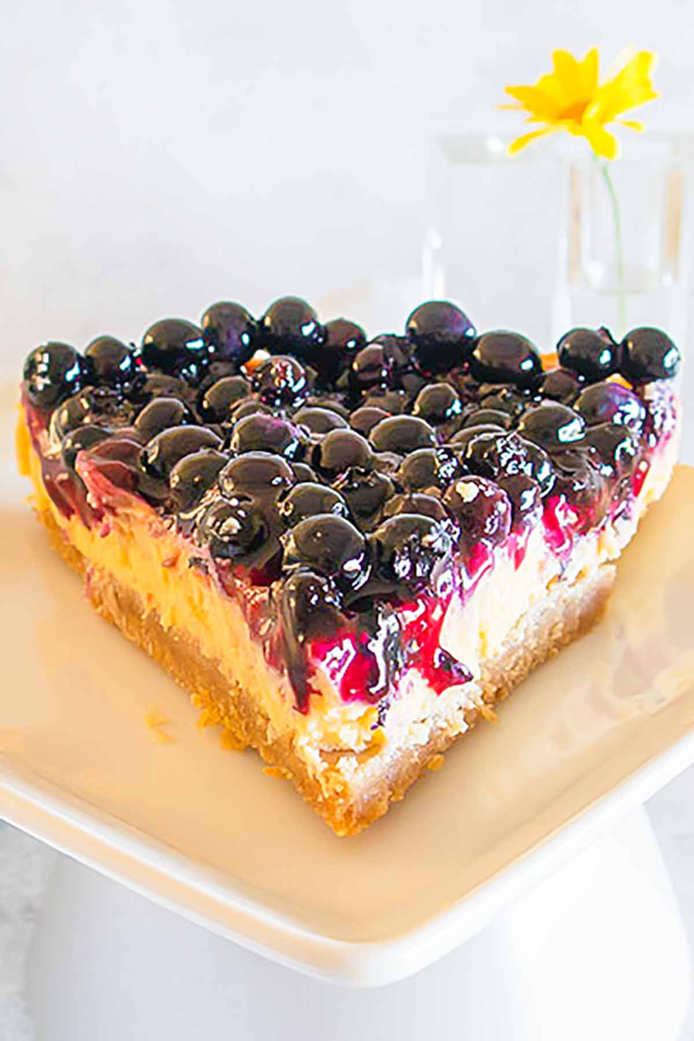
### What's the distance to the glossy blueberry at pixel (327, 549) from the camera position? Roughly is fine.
Approx. 12 inches.

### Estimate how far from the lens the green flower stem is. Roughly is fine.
Approx. 21 inches.

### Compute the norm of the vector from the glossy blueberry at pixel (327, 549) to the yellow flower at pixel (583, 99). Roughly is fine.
Approx. 7 inches.

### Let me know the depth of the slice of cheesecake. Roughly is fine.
Approx. 13 inches.

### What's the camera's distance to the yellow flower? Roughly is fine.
Approx. 18 inches.

